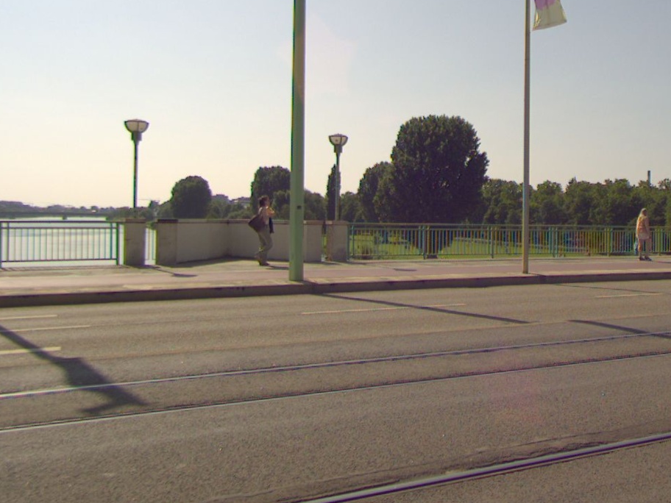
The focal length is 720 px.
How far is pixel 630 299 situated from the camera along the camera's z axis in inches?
477

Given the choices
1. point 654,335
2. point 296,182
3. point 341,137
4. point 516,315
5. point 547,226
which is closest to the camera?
point 654,335

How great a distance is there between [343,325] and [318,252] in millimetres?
11131

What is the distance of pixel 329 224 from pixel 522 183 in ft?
18.7

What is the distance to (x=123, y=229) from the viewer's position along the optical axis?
61.3 feet

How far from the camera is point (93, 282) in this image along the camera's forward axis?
14139 millimetres

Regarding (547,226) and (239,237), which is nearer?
(239,237)

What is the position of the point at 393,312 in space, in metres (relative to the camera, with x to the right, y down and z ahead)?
(0.88, 0.86, 10.80)

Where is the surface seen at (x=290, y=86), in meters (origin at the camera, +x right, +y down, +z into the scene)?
(-0.91, -3.35, 15.42)

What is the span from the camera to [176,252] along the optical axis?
1956 centimetres

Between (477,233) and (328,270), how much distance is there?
7.79 metres

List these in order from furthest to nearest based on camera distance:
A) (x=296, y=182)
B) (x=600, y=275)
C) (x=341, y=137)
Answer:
1. (x=341, y=137)
2. (x=600, y=275)
3. (x=296, y=182)

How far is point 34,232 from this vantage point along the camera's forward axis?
1831cm

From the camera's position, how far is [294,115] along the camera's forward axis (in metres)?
15.4

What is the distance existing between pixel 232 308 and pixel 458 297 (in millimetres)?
3838

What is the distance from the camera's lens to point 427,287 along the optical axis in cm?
1451

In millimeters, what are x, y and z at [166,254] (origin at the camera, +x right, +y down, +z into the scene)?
(-4164, 48, 19078)

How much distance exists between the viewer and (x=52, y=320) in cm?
1056

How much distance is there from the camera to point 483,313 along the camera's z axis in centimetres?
1065

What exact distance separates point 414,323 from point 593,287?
21.0 ft

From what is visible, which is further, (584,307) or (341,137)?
(341,137)

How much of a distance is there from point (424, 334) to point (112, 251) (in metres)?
12.6

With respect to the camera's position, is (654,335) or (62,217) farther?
(62,217)
